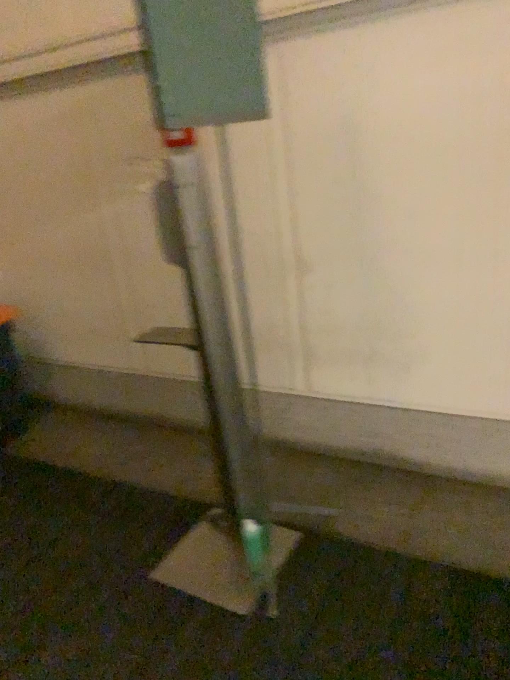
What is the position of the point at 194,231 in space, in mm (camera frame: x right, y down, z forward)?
(-167, -283, 1559)

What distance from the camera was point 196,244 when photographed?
61.1 inches

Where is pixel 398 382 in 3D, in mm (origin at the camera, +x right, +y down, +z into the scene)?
(573, 198, 2217)

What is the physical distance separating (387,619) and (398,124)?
1558mm

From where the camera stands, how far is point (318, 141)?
6.68 feet

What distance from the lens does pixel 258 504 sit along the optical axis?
1.79 metres

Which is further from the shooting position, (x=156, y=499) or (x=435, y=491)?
(x=156, y=499)

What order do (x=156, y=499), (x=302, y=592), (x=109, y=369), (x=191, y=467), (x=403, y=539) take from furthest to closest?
1. (x=109, y=369)
2. (x=191, y=467)
3. (x=156, y=499)
4. (x=403, y=539)
5. (x=302, y=592)

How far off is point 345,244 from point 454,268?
0.41 m

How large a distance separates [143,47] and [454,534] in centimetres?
217

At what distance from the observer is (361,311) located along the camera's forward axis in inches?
86.2

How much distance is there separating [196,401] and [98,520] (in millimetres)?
793

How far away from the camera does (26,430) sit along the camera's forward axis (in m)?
3.04

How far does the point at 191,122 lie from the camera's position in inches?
54.2

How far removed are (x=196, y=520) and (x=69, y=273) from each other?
59.3 inches

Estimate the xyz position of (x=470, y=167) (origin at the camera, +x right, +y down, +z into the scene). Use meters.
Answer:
(0.70, -0.54, 1.81)

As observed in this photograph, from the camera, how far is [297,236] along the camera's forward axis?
2.21 meters

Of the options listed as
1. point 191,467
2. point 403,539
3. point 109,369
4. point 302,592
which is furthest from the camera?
point 109,369

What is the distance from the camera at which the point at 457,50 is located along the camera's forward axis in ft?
5.64

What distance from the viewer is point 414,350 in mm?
2135

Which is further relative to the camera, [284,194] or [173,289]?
[173,289]

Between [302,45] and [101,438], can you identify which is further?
[101,438]

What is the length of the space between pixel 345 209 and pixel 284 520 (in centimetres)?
116
